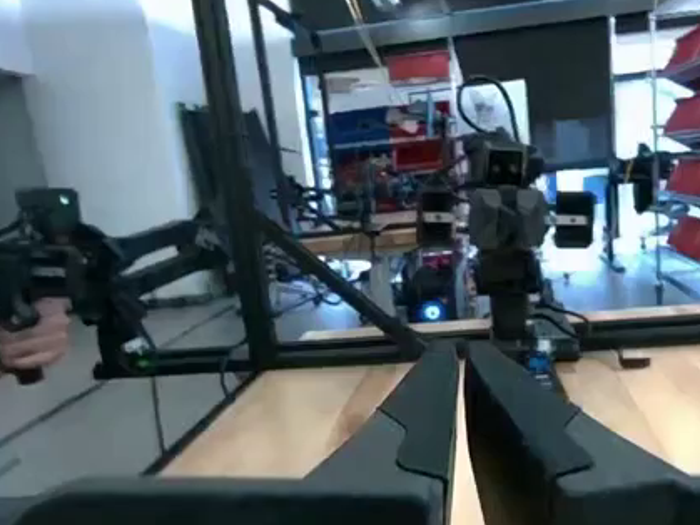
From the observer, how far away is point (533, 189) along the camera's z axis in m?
0.567

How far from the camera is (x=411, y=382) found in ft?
0.278

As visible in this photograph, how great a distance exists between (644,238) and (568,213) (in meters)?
3.918

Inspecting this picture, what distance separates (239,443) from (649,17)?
4463mm

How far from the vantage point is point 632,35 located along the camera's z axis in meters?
3.889

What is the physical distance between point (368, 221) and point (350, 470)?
8.491 feet

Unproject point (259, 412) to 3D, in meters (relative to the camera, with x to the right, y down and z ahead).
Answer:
(-0.109, 0.186, 0.686)

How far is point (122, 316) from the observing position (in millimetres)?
912

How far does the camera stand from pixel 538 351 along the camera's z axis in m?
0.660

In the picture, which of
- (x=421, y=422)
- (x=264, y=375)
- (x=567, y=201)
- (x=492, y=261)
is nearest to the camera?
(x=421, y=422)

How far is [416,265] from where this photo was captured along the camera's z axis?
2850 mm

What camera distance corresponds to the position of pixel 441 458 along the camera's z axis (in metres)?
0.061

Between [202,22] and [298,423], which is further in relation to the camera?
[202,22]

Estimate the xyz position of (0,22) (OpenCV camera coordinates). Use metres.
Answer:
(-2.410, -1.671, 4.151)

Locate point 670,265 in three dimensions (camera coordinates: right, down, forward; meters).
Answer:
(2.310, 0.014, 3.650)

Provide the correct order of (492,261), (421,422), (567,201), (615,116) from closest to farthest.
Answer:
(421,422) → (567,201) → (492,261) → (615,116)

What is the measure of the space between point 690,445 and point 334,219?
7.964 ft

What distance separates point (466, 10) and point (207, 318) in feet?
9.901

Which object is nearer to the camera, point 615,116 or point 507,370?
point 507,370

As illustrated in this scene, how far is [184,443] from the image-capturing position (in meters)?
0.620

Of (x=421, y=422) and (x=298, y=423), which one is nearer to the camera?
(x=421, y=422)

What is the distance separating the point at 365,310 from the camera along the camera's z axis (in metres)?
0.787

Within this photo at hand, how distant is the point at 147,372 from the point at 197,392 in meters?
0.085
